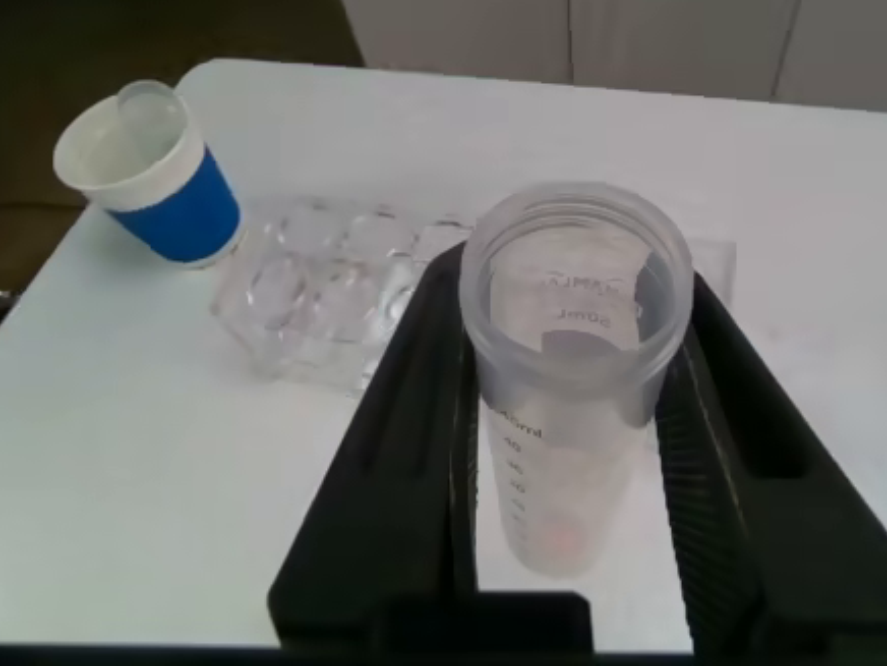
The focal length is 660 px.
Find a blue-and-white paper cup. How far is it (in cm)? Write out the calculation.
Location: (167, 198)
Opposite edges: (122, 223), (196, 124)
Apparent size = sqrt((196 - 122)^2 + (223 - 124)^2) = 124 px
Actual size: about 7.0 cm
Distance from the camera = focal length * actual size / apparent size = 660 * 7.0 / 124 = 37.3 cm
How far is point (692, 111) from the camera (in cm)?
44.0
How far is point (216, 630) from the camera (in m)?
0.310
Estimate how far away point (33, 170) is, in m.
1.717
